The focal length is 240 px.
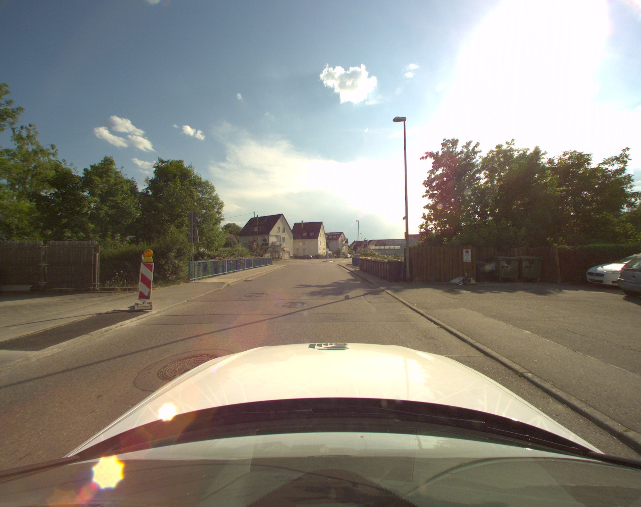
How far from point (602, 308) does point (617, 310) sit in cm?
28

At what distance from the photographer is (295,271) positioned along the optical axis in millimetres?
20373

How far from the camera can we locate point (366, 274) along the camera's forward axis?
1651 centimetres

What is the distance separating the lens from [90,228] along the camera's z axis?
15.0 meters

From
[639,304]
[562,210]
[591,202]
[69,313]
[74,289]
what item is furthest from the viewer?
[562,210]

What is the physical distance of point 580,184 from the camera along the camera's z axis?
20568mm

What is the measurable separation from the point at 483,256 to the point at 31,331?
56.9 ft

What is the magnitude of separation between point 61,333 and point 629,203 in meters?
32.7

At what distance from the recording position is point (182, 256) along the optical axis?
1277 cm

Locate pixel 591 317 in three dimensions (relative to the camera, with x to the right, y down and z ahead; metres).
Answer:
(6.27, 1.52, 5.65)

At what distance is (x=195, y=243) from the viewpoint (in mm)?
12481

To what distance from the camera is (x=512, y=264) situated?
12.3 meters

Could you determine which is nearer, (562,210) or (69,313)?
(69,313)

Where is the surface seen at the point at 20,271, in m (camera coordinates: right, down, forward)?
(-11.73, 0.76, 9.25)

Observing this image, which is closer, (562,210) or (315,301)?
(315,301)

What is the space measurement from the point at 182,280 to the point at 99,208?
855 cm

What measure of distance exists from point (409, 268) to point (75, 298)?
1407 cm

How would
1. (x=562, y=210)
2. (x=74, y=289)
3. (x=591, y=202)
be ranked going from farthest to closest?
(x=562, y=210) > (x=591, y=202) > (x=74, y=289)

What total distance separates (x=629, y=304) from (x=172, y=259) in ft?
57.8

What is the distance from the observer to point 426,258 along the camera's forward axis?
12.0 meters

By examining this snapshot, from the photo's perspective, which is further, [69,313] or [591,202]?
[591,202]

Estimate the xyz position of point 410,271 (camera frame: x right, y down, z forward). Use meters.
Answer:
(4.49, 1.03, 12.56)

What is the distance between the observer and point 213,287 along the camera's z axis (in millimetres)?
11097
